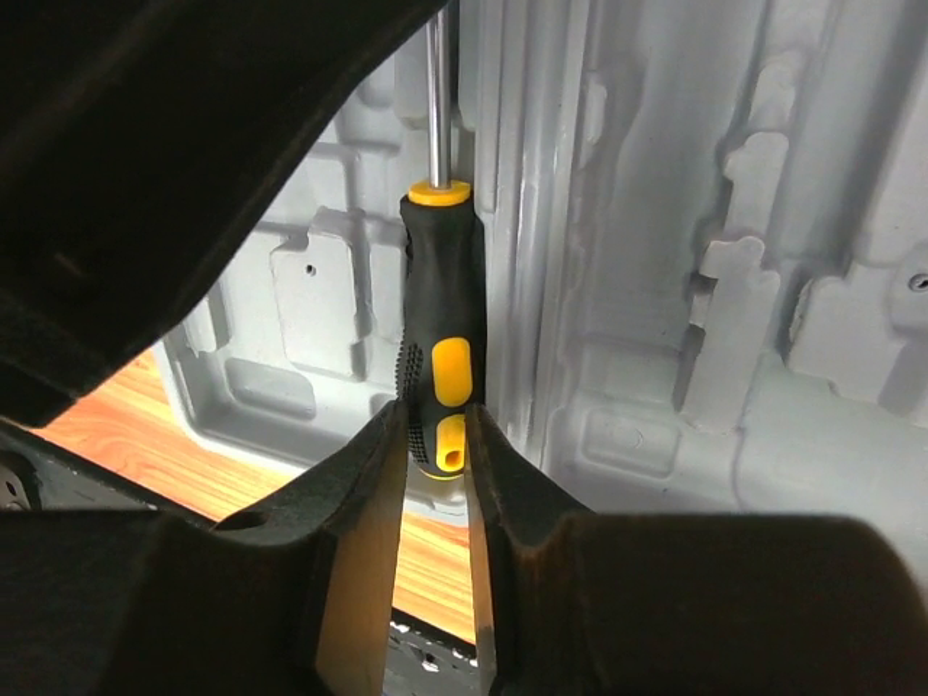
Which way does the tool case located at [698, 173] travel if it's shoved outward, away from the photo's middle, right or left?
right

Would turning the camera to the right make the tool case located at [698, 173] drift toward the edge of the frame?
no

